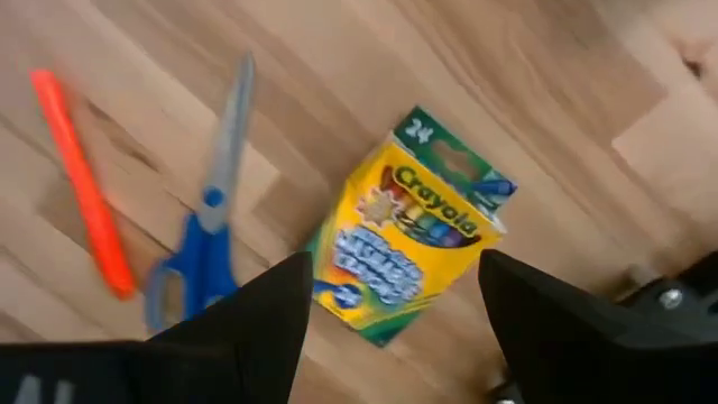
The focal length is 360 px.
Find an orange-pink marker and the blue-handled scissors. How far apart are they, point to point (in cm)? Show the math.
Orange-pink marker: pixel (77, 178), depth ≈ 20.8 cm
Blue-handled scissors: pixel (206, 229), depth ≈ 21.7 cm
Offset in the image plane ≈ 7.8 cm
Depth offset = 21.7 - 20.8 = 0.9 cm
Total distance = sqrt(offset in the image plane^2 + depth offset^2) = sqrt(7.8^2 + 0.9^2) = 7.9 cm
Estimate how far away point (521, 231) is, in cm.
20.0
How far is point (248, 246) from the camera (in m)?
0.22
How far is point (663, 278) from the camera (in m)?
0.19
